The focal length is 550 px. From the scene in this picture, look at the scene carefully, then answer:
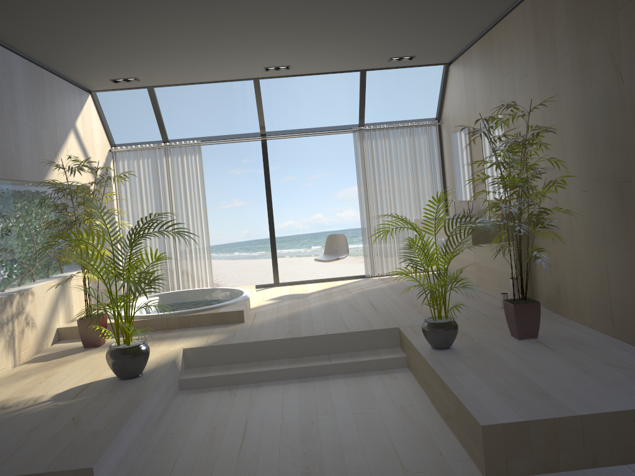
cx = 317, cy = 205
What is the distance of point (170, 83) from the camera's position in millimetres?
6823

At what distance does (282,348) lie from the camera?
464 cm

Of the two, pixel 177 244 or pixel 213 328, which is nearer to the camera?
pixel 213 328

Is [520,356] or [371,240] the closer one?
[520,356]

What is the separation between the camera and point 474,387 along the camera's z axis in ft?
10.3

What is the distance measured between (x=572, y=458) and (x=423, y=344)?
152 centimetres

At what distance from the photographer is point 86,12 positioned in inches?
168

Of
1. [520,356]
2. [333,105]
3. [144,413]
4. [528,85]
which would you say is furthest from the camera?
[333,105]

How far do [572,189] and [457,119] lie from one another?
2.87m

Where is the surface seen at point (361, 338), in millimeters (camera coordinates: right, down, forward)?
(378, 1133, 4674)

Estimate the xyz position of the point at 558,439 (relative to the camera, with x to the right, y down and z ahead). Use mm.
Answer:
(1158, 1126, 2639)

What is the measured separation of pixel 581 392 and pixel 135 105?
623 inches

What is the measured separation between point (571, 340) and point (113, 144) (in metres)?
6.09

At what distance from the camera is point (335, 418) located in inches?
139

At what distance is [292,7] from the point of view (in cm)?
454

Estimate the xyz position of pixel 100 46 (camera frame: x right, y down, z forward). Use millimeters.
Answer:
(-2021, -1482, 5118)

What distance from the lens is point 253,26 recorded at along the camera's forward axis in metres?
4.94

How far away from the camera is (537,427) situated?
263 centimetres

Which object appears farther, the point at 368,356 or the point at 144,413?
the point at 368,356

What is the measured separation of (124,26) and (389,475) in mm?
3972

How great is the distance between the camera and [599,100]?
12.4 feet

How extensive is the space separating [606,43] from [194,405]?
3.79 metres

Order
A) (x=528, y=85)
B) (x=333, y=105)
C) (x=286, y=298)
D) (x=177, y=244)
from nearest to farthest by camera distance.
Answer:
(x=528, y=85) → (x=286, y=298) → (x=177, y=244) → (x=333, y=105)
